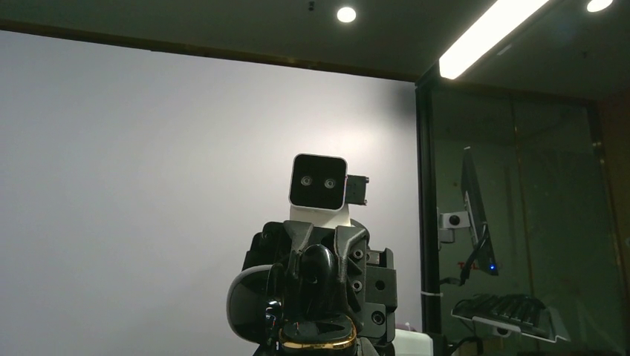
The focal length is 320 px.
Of the spot at pixel [605, 248] and the spot at pixel [267, 24], the lower depth value goes to the spot at pixel [267, 24].
The spot at pixel [537, 196] lies at roughly 2.92 m from the camera.
The spot at pixel [0, 93] appears at a camera distance of 0.63 m.
The z-distance from the camera to the spot at pixel [236, 20] is 2.26 m.
Of the spot at pixel [353, 21] and the spot at pixel [524, 127], the shallower in depth is the spot at pixel [353, 21].
In the real scene, the spot at pixel [537, 196] and the spot at pixel [0, 93] are separated by 3.50 m, point to point.
